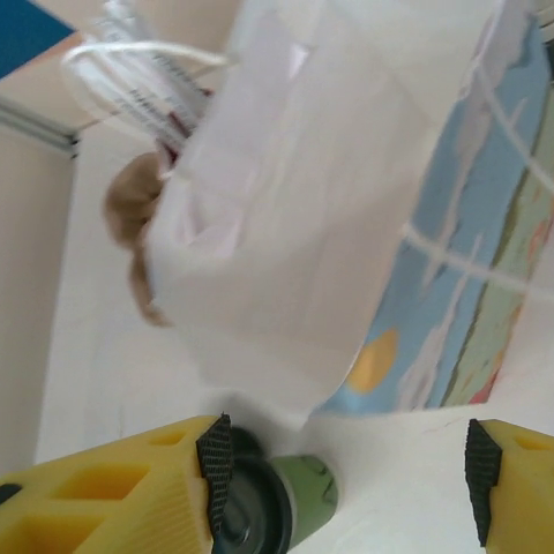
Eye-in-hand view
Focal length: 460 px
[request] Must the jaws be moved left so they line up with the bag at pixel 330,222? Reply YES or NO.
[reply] YES
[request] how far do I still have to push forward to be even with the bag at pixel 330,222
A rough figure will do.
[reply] About 24 centimetres, forward only.
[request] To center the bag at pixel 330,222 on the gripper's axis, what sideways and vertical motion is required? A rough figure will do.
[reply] Move the gripper 1 centimetre left and 4 centimetres down.
